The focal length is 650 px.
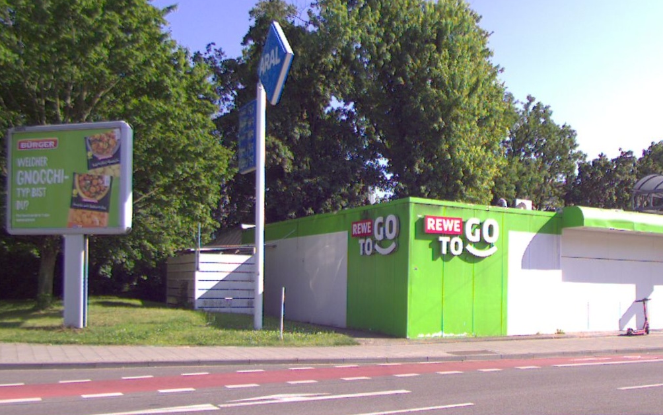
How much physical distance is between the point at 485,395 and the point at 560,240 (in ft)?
44.4

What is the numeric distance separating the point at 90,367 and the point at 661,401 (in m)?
9.88

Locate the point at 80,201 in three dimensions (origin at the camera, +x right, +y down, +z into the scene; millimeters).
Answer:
(-6675, -97, 18175)

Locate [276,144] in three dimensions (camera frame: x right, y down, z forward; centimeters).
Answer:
(-276, -307, 3431)

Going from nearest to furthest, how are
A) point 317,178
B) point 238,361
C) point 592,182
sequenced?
1. point 238,361
2. point 317,178
3. point 592,182

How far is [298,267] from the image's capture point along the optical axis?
78.9 ft

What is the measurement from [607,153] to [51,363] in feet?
179

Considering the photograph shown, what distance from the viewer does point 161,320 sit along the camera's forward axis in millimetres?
17602

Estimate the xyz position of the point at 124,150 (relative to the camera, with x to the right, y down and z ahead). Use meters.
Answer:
(-5.40, -1.40, 17.96)

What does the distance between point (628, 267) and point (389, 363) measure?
44.3ft

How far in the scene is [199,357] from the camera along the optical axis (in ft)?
44.0

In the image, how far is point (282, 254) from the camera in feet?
83.6

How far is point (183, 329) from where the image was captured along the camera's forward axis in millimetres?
16846

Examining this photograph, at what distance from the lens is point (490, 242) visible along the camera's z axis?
19.1 m

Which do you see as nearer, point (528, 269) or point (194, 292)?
point (528, 269)

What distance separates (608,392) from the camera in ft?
28.5

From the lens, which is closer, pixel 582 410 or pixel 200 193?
pixel 582 410

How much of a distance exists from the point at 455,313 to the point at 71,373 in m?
10.6

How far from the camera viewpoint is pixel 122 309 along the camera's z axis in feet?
66.4

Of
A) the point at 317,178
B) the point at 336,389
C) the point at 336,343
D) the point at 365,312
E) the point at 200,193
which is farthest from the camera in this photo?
the point at 317,178

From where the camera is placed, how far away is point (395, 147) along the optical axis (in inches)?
1553

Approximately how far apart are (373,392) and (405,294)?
8818 mm

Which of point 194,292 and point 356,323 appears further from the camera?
point 194,292
